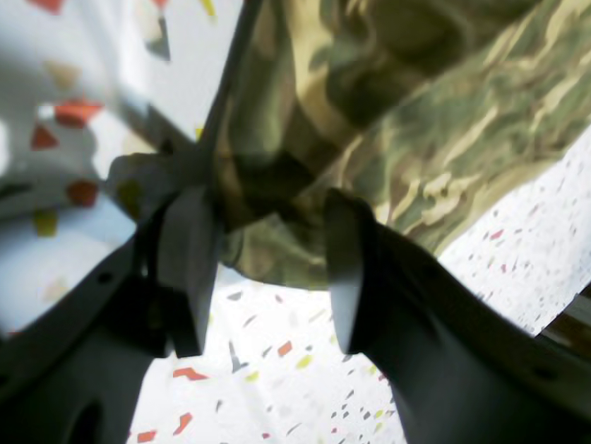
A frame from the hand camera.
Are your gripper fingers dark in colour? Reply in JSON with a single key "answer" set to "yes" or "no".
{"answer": "yes"}

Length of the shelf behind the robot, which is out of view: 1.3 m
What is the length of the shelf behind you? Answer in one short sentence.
The shelf behind me is 1.3 m long.

Estimate the true distance between the spot at pixel 227,425 and the spot at 270,395. In inches, please. Tell me briefly.
Looks like 1.2 in.

Is the spot at 270,395 nearer to the camera than the spot at pixel 249,135, or the other way round? Tell me briefly.
The spot at pixel 249,135 is nearer.

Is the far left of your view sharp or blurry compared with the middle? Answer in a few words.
Blurrier than the middle.

hey which is further back, the spot at pixel 227,425 or the spot at pixel 442,393
Tell me briefly.
That's the spot at pixel 227,425.

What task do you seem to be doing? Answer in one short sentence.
I seem to be handling a piece of fabric, perhaps to pick it up or fold it.

I need to know if the spot at pixel 46,148 is closer than 1.7 in to the camera. Reply YES or NO.
NO

